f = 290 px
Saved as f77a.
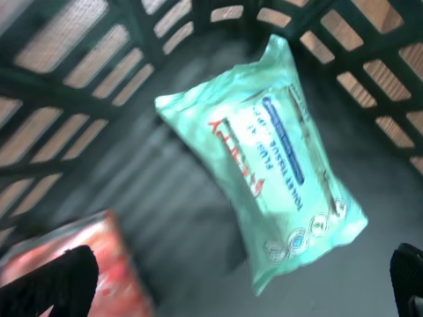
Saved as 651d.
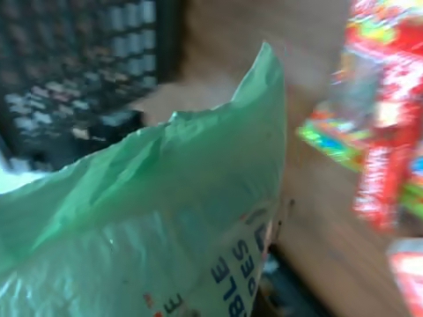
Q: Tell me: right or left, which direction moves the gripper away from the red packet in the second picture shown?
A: left
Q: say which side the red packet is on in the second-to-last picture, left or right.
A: left
